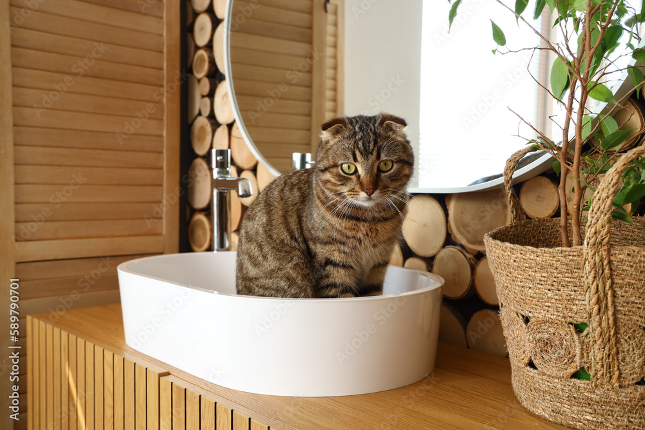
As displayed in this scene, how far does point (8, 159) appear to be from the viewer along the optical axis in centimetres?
145

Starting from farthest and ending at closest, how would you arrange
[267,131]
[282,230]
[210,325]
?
[267,131]
[282,230]
[210,325]

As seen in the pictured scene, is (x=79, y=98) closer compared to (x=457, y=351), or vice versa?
(x=457, y=351)

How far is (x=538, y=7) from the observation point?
29.6 inches

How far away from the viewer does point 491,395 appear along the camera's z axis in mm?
850

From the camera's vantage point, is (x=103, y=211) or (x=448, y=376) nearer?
(x=448, y=376)

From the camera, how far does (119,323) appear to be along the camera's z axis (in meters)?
1.32

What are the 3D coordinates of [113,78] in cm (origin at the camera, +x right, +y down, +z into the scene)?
(-68, -45, 164)

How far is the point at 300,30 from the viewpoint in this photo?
145 centimetres

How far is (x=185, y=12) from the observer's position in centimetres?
183

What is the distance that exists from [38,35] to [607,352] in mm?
1637

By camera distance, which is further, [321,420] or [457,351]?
[457,351]

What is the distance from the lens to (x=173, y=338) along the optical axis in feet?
3.19

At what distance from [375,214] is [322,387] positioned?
350mm

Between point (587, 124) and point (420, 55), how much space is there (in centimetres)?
44

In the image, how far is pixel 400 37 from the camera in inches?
46.2

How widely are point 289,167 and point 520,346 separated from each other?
916 millimetres

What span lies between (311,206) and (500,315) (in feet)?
1.42

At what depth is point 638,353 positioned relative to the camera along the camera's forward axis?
0.64m

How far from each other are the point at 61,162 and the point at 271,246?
0.88 meters

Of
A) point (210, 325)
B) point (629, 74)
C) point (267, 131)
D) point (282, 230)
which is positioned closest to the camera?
point (629, 74)

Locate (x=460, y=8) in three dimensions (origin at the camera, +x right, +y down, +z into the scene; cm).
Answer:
(29, -44, 106)

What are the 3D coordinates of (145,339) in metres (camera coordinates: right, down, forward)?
(-0.37, 0.26, 1.05)
